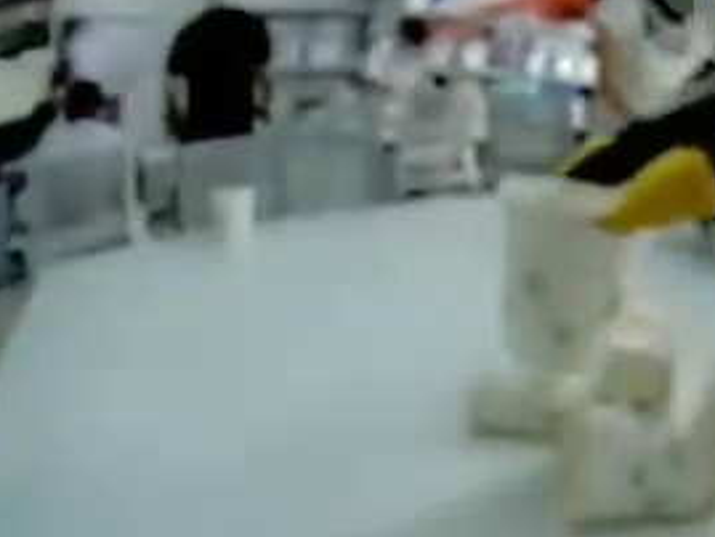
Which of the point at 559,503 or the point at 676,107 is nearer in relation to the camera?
the point at 676,107

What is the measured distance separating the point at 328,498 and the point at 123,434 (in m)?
0.204

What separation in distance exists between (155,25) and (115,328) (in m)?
4.478

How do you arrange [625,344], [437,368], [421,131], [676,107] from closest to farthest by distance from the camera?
[676,107], [625,344], [437,368], [421,131]

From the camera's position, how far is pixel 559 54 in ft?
16.555

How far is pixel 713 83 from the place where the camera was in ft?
0.858

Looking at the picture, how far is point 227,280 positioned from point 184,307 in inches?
3.96

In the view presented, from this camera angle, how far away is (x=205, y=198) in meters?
1.122

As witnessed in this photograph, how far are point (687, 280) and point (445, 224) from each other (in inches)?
18.06

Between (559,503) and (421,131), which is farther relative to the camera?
(421,131)

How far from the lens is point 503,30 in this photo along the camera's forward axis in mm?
5024

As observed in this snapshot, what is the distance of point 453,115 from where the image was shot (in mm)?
2971

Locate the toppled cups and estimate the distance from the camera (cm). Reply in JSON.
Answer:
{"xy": [639, 429], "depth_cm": 28.1}

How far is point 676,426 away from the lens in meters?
0.288

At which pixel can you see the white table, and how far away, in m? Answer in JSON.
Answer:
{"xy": [314, 487], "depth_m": 0.361}

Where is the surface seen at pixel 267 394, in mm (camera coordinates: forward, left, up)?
(486, 83, -105)

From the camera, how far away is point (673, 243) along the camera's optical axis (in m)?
0.883

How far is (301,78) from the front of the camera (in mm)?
4803

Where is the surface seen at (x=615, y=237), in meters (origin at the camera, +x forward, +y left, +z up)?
(0.223, -0.109, 0.015)
